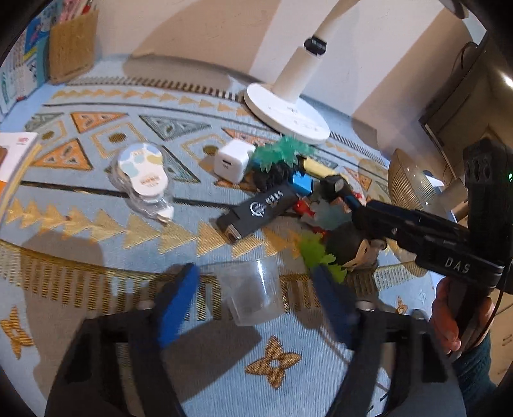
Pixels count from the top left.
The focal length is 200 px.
the white charger width (m) = 0.028
